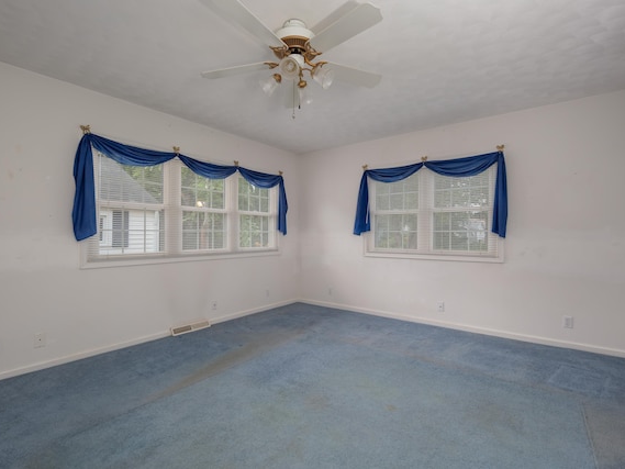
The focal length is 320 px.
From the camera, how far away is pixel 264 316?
193 inches

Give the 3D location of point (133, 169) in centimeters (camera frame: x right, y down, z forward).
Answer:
(-207, -75, 383)

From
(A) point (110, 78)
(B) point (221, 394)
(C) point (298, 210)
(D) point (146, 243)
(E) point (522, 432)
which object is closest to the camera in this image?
(E) point (522, 432)

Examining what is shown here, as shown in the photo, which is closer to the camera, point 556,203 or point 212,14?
point 212,14

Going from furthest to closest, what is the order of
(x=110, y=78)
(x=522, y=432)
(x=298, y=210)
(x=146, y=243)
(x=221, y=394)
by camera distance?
1. (x=298, y=210)
2. (x=146, y=243)
3. (x=110, y=78)
4. (x=221, y=394)
5. (x=522, y=432)

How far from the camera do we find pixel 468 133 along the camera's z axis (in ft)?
13.7

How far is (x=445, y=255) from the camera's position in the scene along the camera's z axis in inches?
173

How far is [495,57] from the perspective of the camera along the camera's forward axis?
2679 millimetres

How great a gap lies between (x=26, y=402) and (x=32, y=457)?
83 centimetres

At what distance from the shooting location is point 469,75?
2973mm

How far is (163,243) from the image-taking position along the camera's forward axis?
162 inches

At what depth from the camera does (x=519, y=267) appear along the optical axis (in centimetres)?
382

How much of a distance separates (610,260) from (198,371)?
428cm

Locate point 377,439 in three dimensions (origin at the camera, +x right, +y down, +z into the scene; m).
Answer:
(0.40, 1.27, 1.99)

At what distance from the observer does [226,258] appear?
4793 mm

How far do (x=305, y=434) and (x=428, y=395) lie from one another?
3.45ft

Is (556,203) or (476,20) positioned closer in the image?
(476,20)

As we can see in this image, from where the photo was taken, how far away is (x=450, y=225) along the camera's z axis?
4383mm

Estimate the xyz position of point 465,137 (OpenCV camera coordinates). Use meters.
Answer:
(2.01, -1.27, 4.20)

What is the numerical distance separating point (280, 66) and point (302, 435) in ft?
8.07

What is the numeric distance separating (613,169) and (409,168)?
221cm

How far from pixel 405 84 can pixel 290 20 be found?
1.43 m

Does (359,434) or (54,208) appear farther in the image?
(54,208)
